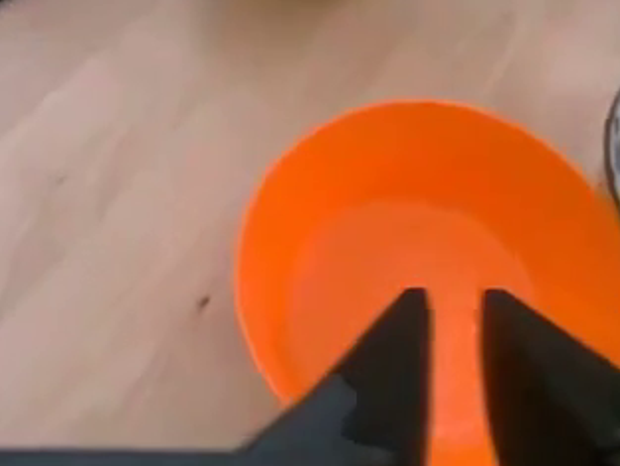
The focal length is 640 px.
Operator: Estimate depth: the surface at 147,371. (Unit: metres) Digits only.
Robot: 0.213
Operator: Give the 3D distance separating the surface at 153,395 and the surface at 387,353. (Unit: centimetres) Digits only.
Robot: 14.8
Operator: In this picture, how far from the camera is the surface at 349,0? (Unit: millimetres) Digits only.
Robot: 293
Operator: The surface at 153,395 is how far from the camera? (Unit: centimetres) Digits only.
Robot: 21.0
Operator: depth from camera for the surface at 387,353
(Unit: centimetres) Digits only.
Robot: 7.8
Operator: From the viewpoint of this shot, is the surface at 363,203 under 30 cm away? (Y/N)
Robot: Y
